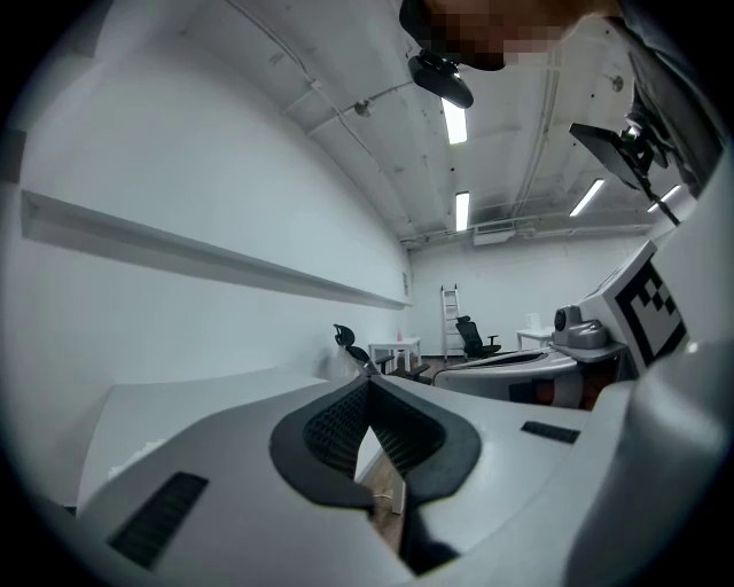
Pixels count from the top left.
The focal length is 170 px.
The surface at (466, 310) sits 3.90 metres from the camera.
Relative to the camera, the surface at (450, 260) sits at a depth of 4.25 metres.
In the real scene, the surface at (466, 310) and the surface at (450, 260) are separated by 1.34 metres, point to point.
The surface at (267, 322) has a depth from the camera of 1.13 metres.
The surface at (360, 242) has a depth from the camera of 2.26 metres.
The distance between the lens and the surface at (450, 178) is 2.44 metres.
